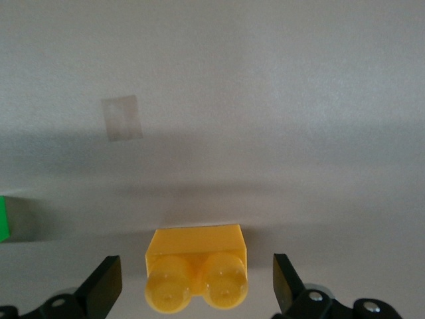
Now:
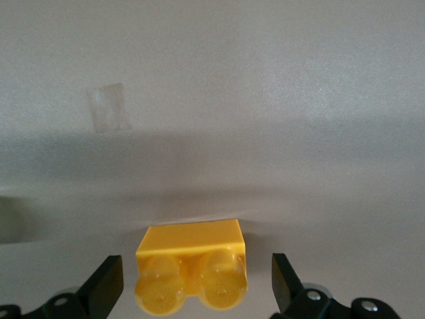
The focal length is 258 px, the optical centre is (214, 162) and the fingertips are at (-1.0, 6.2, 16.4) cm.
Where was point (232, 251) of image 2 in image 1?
[234, 255]
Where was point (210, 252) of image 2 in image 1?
[214, 255]
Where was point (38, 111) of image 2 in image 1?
[56, 119]
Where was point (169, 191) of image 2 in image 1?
[175, 195]
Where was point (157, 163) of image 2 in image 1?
[165, 170]
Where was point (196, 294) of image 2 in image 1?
[201, 293]
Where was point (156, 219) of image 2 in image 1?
[163, 222]
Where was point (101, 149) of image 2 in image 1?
[113, 156]
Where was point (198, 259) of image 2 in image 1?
[202, 261]
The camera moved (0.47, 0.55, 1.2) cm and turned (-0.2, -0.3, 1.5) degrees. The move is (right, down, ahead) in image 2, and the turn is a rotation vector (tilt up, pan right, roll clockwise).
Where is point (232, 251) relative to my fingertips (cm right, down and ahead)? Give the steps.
Same point in image 1: (234, 255)
Lens distortion: small
With the camera's turn undone = (234, 255) rotated by (0.2, 0.3, -1.5) degrees = (238, 253)
Parallax in x = 238 − 232 = 6 px, too small to triangulate
Depth by eye ≈ 14.9 cm
Right of the camera = (x − centre x) × depth / focal length = (232 − 214) × 14.9 / 258 = 1.0 cm
Down from the camera = (y − centre y) × depth / focal length = (251 − 162) × 14.9 / 258 = 5.1 cm
Offset = (right, down, depth) − fingertips = (1.0, 5.1, 14.9) − (-1.0, 6.2, 16.4) = (2.0, -1.1, -1.5) cm
Would closing now pinch that exact spot? maybe
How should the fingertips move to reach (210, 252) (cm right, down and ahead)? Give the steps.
Same point in image 1: (214, 255)
Lens distortion: small
With the camera's turn undone = (214, 255) rotated by (0.2, 0.3, -1.5) degrees = (218, 254)
Parallax in x = 218 − 210 = 8 px, too small to triangulate
Depth by eye ≈ 14.8 cm
Right of the camera = (x − centre x) × depth / focal length = (210 − 214) × 14.8 / 258 = -0.2 cm
Down from the camera = (y − centre y) × depth / focal length = (252 − 162) × 14.8 / 258 = 5.2 cm
Offset = (right, down, depth) − fingertips = (-0.2, 5.2, 14.8) − (-1.0, 6.2, 16.4) = (0.8, -1.0, -1.6) cm
Would closing now pinch that exact spot? maybe
